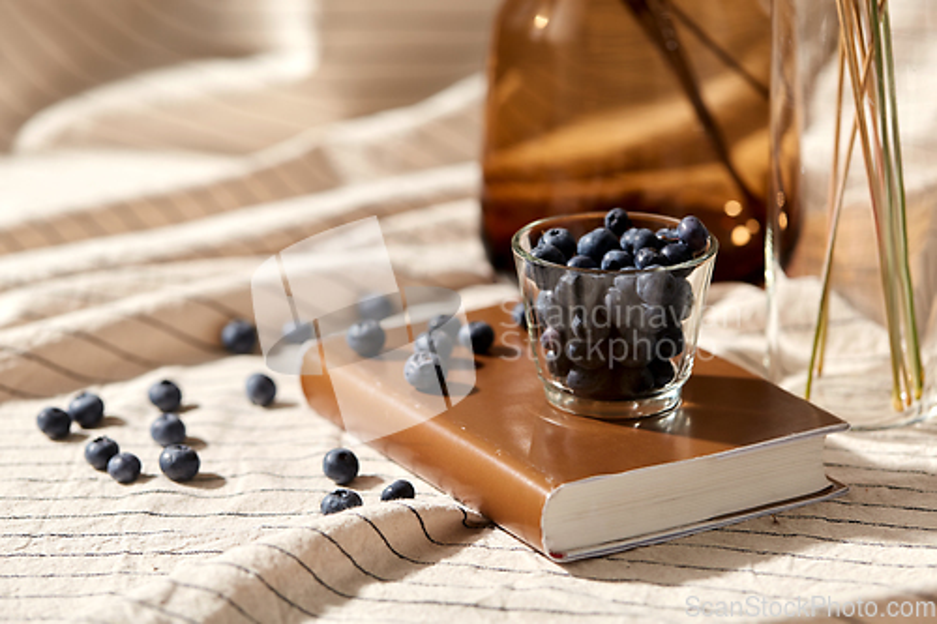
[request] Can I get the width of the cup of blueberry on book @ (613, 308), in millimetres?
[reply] 78 mm
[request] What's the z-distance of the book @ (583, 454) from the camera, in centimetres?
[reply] 54.8 cm
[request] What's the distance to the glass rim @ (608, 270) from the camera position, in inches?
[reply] 21.6 in
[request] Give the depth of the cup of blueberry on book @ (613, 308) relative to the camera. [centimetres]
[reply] 55.2 cm
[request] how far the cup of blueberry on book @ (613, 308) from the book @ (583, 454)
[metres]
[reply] 0.054 m
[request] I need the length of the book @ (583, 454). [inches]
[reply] 7.8 in
